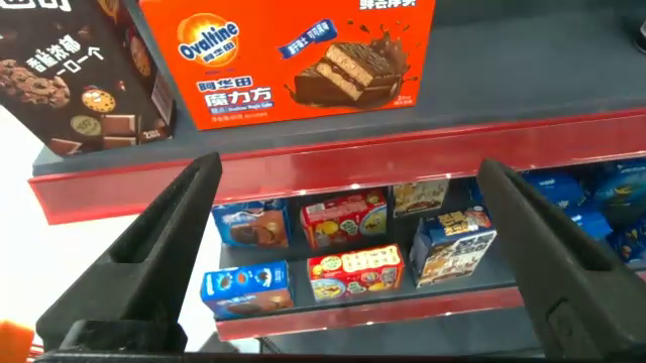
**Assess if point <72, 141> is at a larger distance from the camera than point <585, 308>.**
yes

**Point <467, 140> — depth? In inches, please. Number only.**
8.9

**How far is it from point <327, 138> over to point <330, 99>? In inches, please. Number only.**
1.0

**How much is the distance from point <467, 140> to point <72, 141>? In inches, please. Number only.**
10.1

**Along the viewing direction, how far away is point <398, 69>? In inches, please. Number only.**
7.6

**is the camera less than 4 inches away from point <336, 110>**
no

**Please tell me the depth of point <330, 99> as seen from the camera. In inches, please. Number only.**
8.1

